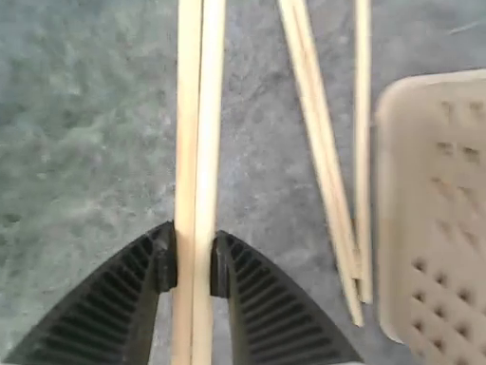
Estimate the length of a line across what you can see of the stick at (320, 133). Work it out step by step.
Physical span ≈ 1.1 cm
Edges: (308, 136), (331, 131)
Span in pixels = √((331 − 308)² + (136 − 131)²) = 24 px
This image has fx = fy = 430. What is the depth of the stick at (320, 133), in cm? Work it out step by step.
Distance from the camera = focal length × physical span / span in pixels = 430 × 1.1 / 24 = 19.7 cm
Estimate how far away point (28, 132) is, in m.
0.181
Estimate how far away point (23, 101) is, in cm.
17.8
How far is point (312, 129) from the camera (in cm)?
19.4
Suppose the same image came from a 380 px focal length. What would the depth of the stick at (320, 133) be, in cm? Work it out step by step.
Distance from the camera = focal length × physical span / span in pixels = 380 × 1.1 / 24 = 17.4 cm
